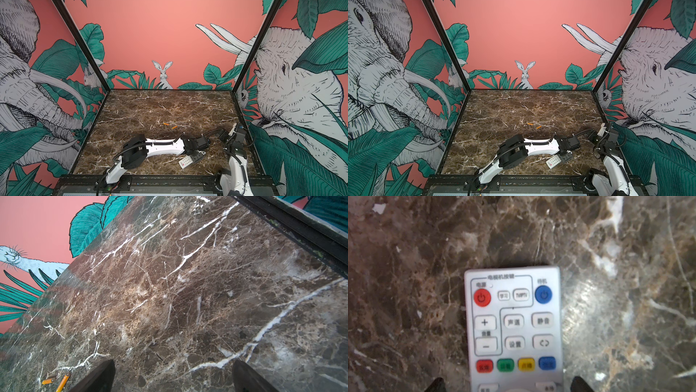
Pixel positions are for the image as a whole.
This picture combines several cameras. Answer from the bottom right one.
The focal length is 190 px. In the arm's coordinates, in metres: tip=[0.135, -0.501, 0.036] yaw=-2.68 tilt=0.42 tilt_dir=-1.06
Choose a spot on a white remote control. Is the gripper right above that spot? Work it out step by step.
White remote control: pixel (514, 335)
Going straight down, the gripper lands at: (504, 384)
Offset right in the picture ≈ 0.005 m
Offset up in the picture ≈ 0.024 m
Picture right, in the arm's axes = (cos(yaw), sin(yaw)) = (cos(-2.68), sin(-2.68)) = (-0.895, -0.445)
Picture up, in the arm's axes = (-sin(yaw), cos(yaw)) = (0.445, -0.895)
Move = offset right × picture right + offset up × picture up = 0.005 × (-0.895, -0.445) + 0.024 × (0.445, -0.895) = (0.006, -0.024) m
Goal = tip + move = (0.135, -0.501) + (0.006, -0.024) = (0.141, -0.525) m
Length of the move = √(0.006² + (-0.024)²) = 0.025 m
Lined up (within 0.02 m)? 0.025 ≥ 0.02, so no
